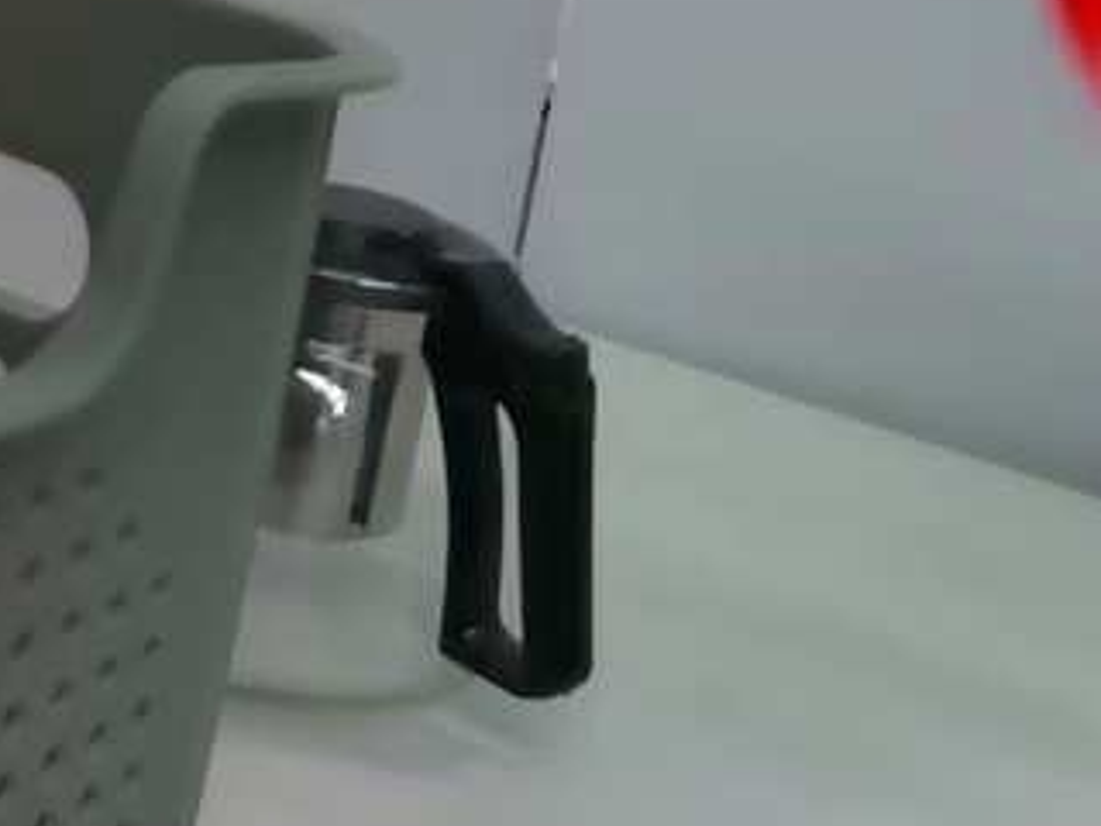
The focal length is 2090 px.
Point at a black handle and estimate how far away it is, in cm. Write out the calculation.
Location: (500, 356)
Opposite edges: (509, 266), (509, 693)
Apparent size = 693 - 266 = 427 px
Physical size ≈ 10.7 cm
Depth = focal length × physical size / apparent size = 2090 × 10.7 / 427 = 52.4 cm
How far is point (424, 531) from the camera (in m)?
0.577
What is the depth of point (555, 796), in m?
0.527
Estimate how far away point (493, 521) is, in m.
0.528
